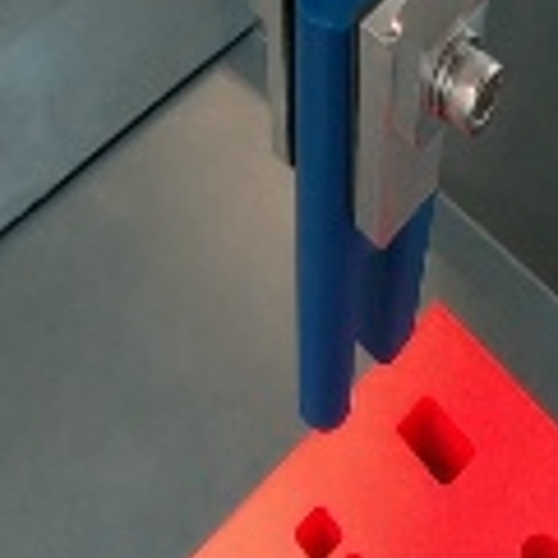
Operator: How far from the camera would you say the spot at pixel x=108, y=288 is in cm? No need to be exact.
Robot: 49 cm
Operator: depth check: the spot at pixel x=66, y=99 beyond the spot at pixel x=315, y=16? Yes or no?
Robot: Yes
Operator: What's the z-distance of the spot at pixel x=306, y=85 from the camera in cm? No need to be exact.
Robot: 12 cm
